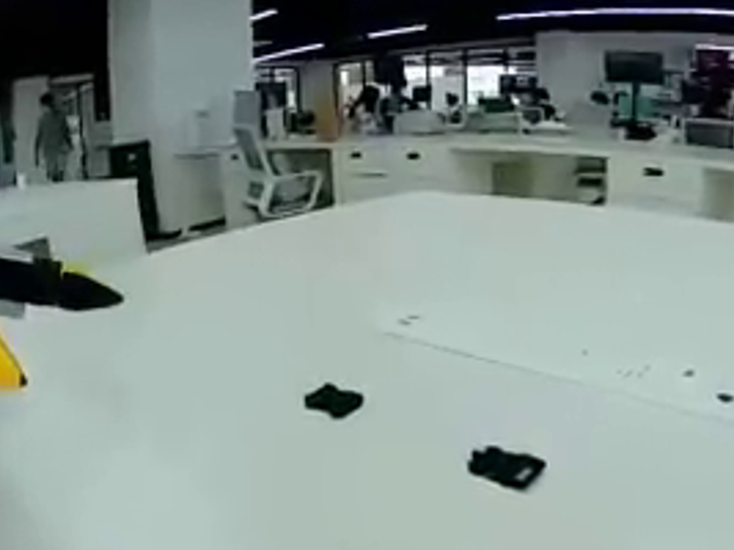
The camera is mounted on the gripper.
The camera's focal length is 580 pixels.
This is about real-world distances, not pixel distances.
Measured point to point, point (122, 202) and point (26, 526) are 2.1 meters apart.
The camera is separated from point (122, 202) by 2.1 meters.
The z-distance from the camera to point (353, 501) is 0.2 meters.
